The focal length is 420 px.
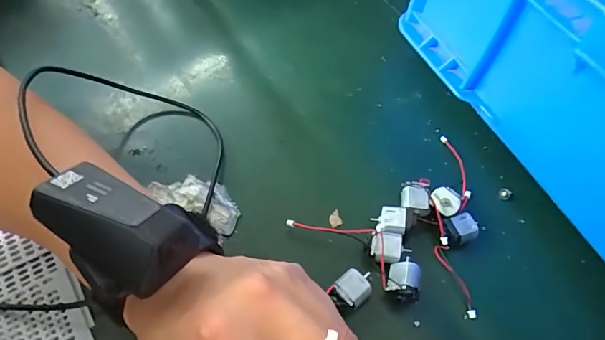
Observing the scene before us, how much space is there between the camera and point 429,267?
0.274 m

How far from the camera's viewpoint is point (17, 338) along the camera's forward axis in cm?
24.2

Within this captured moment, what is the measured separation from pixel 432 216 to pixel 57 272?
0.246 meters

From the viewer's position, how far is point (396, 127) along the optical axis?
0.341 metres

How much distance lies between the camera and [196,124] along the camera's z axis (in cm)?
33.2

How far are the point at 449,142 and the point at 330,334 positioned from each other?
0.219m

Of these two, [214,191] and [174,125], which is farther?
[174,125]

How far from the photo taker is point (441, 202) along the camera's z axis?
281mm

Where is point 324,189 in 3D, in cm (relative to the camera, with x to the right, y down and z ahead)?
(1.9, 1.7, 37.3)

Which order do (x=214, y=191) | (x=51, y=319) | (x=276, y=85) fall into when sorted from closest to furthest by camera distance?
(x=51, y=319), (x=214, y=191), (x=276, y=85)

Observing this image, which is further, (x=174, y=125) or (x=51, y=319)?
(x=174, y=125)

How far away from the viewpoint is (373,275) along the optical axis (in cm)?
27.4

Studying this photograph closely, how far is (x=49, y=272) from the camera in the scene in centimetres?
26.4

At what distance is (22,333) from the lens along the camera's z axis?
0.244m

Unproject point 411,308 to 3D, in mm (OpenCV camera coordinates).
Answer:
(67, 85, 260)

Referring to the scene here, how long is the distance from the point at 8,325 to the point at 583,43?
0.347 m

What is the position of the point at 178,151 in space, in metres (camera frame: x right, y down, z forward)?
(-0.093, -0.014, 0.319)

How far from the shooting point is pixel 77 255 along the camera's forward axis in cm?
18.2

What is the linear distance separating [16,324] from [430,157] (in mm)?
292

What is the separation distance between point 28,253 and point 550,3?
34.4 cm

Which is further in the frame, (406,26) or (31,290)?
(406,26)

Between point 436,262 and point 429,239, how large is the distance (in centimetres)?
1.7

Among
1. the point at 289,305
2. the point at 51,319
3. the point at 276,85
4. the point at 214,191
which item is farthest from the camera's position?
the point at 276,85
